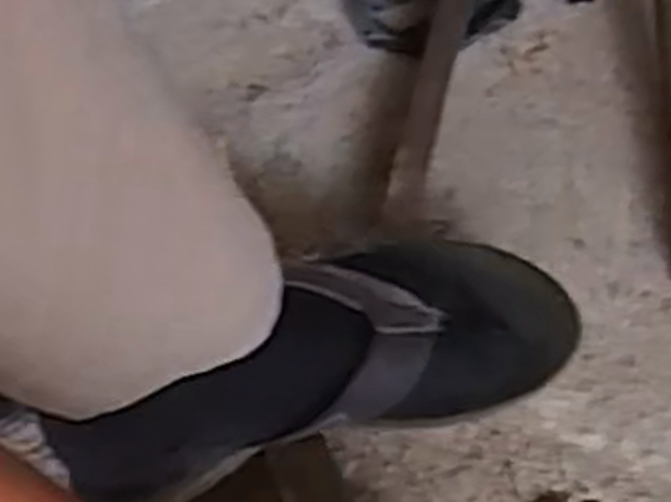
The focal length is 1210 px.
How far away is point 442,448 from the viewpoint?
690 mm

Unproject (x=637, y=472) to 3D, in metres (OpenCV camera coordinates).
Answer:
(0.161, 0.118, 0.665)

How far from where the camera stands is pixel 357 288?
0.605m

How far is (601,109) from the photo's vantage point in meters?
0.754

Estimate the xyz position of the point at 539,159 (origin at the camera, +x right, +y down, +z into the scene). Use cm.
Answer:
(12.3, -5.6, 73.4)

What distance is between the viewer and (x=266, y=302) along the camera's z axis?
0.477 metres

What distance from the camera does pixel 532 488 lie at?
672 millimetres

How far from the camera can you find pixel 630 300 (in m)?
0.696

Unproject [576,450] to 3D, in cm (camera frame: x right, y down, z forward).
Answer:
(13.0, 10.8, 67.3)

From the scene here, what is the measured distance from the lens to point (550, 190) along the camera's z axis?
724 mm

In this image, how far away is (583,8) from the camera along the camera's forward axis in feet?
2.546

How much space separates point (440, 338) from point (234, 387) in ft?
0.338

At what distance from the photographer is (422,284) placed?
613 millimetres
